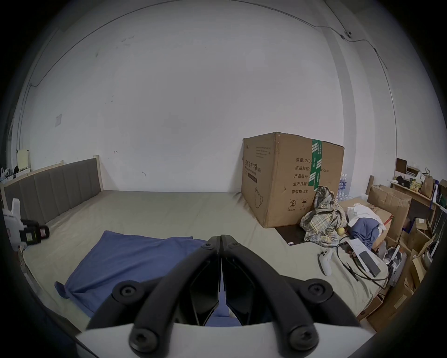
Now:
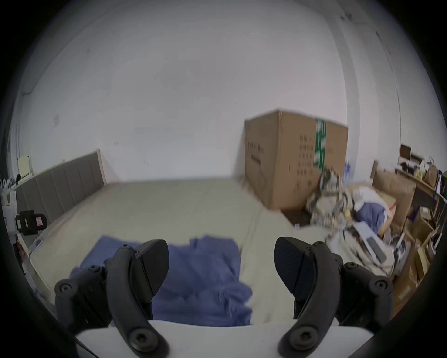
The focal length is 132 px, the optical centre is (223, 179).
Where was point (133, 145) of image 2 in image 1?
[132, 155]
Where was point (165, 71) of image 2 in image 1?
[169, 84]
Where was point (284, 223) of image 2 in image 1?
[278, 241]
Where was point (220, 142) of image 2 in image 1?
[218, 158]
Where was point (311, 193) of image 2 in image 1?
[305, 211]
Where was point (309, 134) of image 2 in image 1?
[305, 156]
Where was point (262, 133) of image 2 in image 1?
[259, 153]
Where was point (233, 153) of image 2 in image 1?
[231, 170]
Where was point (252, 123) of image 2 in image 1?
[250, 142]
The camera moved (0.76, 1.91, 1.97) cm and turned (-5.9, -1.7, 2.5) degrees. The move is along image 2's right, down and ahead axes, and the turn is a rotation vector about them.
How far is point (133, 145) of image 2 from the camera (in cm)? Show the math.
Same point in image 1: (132, 155)
Lens distortion: too large to triangulate
Depth by eye: about 104.2 cm
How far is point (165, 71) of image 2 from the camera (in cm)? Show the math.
Same point in image 1: (169, 84)
Lens distortion: too large to triangulate
Depth by eye: about 83.3 cm
